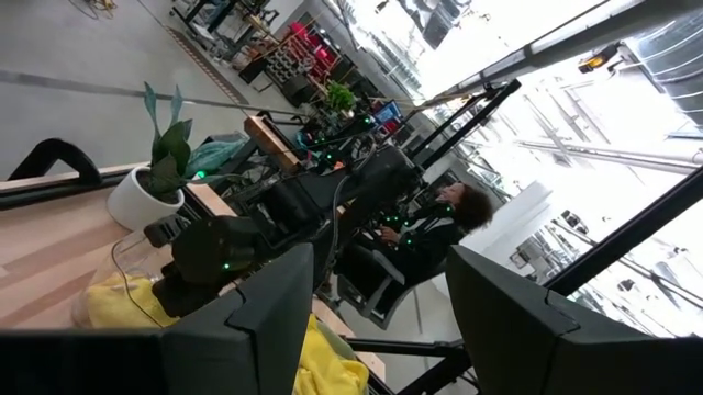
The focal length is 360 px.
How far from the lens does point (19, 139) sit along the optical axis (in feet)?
5.402

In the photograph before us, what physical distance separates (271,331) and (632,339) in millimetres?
54

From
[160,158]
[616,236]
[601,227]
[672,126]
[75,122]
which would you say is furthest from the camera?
[601,227]

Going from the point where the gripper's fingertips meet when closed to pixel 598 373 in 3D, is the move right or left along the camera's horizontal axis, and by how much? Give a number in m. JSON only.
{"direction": "right", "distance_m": 0.024}

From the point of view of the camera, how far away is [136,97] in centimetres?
280.0

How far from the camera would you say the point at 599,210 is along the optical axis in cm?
385.7

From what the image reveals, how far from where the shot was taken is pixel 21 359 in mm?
33

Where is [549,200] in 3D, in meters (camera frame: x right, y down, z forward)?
(2.289, -0.006, 4.139)

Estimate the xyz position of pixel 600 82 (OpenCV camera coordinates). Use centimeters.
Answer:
(230.8, -110.7, 330.0)

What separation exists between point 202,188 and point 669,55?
2.639 meters

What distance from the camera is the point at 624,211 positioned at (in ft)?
11.823

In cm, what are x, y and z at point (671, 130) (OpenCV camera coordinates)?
(257.1, -57.4, 284.9)

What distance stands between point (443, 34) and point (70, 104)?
3.749m

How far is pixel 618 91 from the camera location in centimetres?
317.0

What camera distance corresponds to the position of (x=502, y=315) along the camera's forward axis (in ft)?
0.239

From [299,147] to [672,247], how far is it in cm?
350.5

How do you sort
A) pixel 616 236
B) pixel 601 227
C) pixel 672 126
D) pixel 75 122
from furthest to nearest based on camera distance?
1. pixel 601 227
2. pixel 672 126
3. pixel 75 122
4. pixel 616 236

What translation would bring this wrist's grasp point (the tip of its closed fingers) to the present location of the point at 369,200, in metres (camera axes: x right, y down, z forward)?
(0.010, -0.020, 0.353)

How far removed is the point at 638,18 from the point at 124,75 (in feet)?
11.174

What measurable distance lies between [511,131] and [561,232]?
144.3 cm

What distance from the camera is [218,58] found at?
190.03 inches

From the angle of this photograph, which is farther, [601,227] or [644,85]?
[601,227]

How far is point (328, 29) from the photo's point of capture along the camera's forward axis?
4.616 meters

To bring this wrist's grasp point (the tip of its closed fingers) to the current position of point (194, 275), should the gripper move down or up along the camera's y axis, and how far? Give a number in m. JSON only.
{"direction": "down", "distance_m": 0.058}

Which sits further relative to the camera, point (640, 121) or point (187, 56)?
point (187, 56)

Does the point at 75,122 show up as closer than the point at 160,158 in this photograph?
No

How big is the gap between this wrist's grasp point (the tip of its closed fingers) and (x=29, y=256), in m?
0.526
